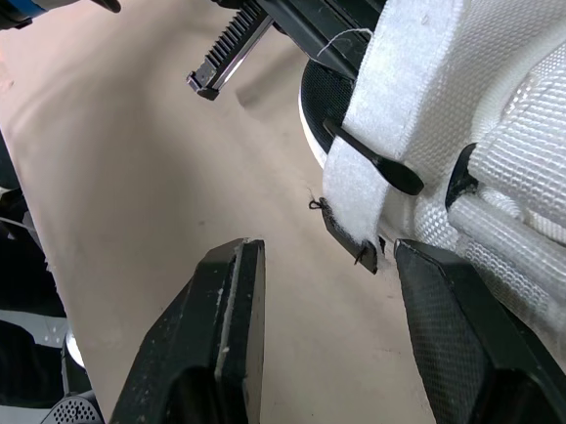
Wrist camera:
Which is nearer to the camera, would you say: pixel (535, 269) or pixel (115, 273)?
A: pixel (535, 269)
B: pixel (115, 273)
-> A
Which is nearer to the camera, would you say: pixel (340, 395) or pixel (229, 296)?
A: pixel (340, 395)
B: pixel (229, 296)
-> B
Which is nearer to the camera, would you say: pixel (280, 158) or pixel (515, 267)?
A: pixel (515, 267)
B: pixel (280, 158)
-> A
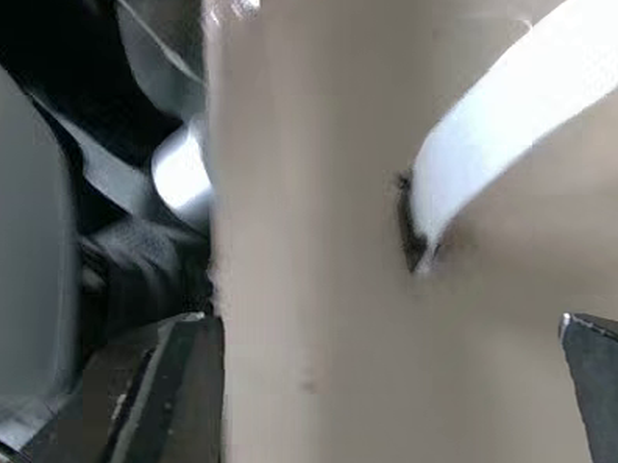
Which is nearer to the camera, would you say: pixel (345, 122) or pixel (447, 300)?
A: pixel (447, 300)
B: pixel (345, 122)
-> A
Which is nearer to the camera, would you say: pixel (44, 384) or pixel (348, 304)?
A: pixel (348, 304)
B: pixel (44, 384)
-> A
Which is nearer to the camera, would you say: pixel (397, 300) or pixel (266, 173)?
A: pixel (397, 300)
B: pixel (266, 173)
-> A
